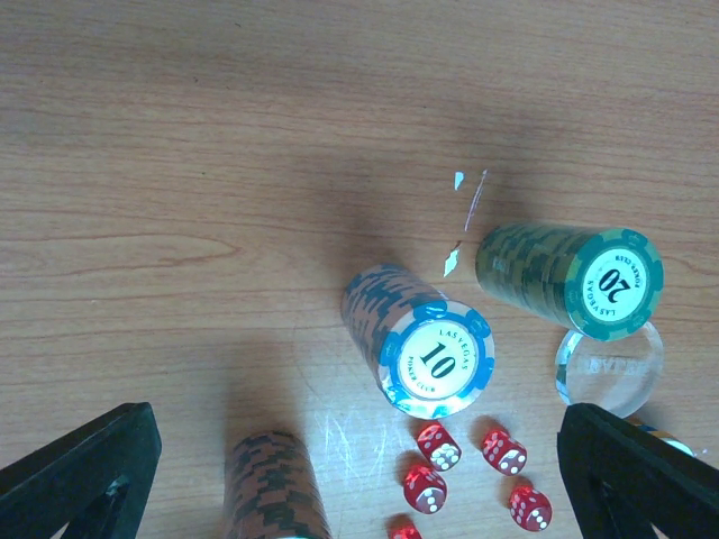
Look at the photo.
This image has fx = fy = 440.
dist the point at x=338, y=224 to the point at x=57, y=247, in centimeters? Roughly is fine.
They're about 11 centimeters apart.
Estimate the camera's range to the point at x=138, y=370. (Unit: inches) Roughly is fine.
The point at x=138, y=370 sits about 7 inches away.
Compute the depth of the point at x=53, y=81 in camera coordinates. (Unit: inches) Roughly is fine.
The depth is 6 inches.
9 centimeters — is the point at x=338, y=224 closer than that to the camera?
No
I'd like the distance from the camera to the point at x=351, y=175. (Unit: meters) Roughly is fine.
The point at x=351, y=175 sits about 0.19 meters away.
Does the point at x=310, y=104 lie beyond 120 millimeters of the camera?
Yes
